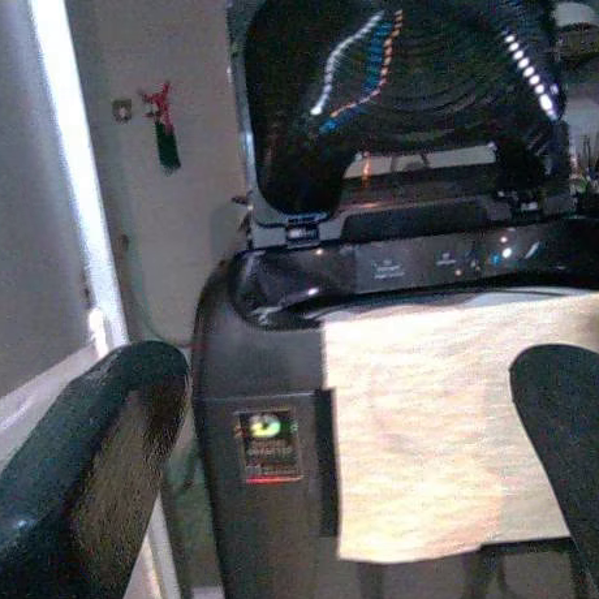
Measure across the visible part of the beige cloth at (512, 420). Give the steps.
Physical size ≈ 18.6 cm
Edges: (503, 305), (523, 539)
Size in the image = sqrt((523 - 503)^2 + (539 - 305)^2) = 235 px
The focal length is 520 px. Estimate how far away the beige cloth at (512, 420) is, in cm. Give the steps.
Distance = focal length * physical size / size in the image = 520 * 18.6 / 235 = 41.2 cm
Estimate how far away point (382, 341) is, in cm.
41.4
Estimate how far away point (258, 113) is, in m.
0.678
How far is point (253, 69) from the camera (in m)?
0.673
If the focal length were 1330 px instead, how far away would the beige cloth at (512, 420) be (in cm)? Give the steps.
Distance = focal length * physical size / size in the image = 1330 * 18.6 / 235 = 105.3 cm
